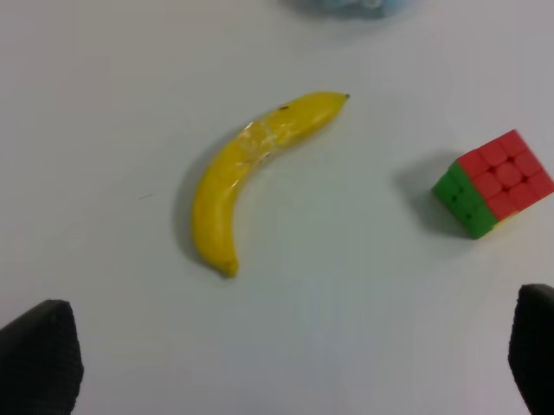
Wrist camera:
Q1. Which way is the puzzle cube located at (499, 179) from the fingertips, left or right, and how far?
A1. Right by 6.3 inches

Q2. What forward distance along the gripper's pointing direction separates the fingertips from the puzzle cube located at (499, 179)?
A2. 10.3 inches

Q3. With a tolerance of 1.9 inches, is the gripper pointed at the banana? Write 1 for yes and 0 for no.
A3. 1

Q4. how far is the banana in front of gripper along the direction its pointing
A4. 12.3 inches

